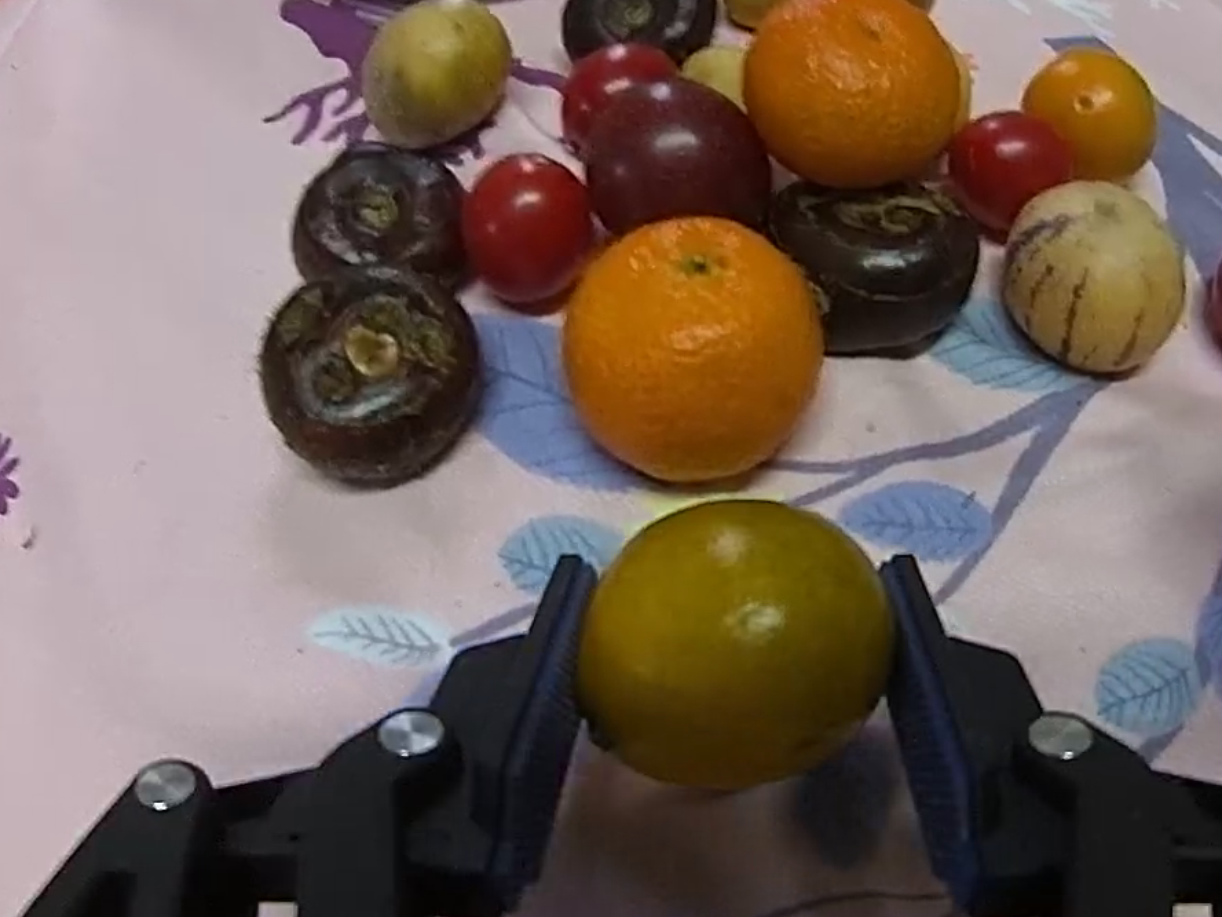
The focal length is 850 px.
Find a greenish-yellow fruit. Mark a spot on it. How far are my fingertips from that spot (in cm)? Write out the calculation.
Where the fingertips would meet: at (730, 579), depth ~ 13.1 cm
Greenish-yellow fruit: at (735, 650), depth ~ 9.2 cm
Forward = object depth - fingertip depth = 9.2 - 13.1 = -3.9 cm
Right of the fingertips ~ 0.1 cm
Down from the fingertips ~ -0.2 cm
Distance = sqrt(forward**2 + right**2 + down**2) = sqrt((-3.9)**2 + 0.1**2 + (-0.2)**2) = 3.9 cm
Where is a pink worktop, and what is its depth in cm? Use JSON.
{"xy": [43, 366], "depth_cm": 15.8}
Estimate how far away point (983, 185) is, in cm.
18.8
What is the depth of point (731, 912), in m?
0.10
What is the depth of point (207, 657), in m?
0.12
